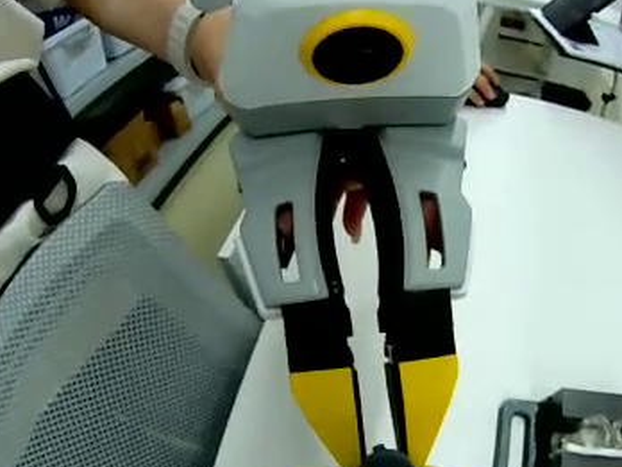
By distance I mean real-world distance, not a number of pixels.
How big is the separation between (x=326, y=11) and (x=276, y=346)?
0.792 feet

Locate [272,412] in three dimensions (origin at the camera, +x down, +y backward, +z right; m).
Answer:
(0.120, -0.238, -0.029)

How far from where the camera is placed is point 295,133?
0.128 m

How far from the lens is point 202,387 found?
269 millimetres

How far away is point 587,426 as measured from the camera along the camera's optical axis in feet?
0.498

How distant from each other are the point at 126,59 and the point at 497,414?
4.881 ft

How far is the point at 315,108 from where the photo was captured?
11.2 cm

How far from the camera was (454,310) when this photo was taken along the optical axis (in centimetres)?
27.3

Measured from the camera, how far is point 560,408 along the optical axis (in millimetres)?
169

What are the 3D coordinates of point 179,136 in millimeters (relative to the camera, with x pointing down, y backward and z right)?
(-480, -1740, -647)

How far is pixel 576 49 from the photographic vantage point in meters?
0.465

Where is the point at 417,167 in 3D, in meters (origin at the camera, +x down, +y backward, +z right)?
(-0.023, -0.125, 0.036)

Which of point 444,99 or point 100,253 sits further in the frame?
point 100,253

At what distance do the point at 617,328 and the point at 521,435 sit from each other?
13.9 cm

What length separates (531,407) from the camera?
203mm

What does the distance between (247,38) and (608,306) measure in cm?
33.6

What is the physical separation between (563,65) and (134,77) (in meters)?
2.867

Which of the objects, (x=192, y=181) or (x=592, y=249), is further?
(x=192, y=181)

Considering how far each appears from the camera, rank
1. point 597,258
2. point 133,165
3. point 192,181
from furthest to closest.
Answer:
point 192,181
point 133,165
point 597,258

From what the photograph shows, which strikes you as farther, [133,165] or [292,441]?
[133,165]

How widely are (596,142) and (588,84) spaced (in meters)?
2.584

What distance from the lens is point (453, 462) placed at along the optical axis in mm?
193

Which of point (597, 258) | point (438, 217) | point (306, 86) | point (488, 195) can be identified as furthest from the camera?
point (488, 195)
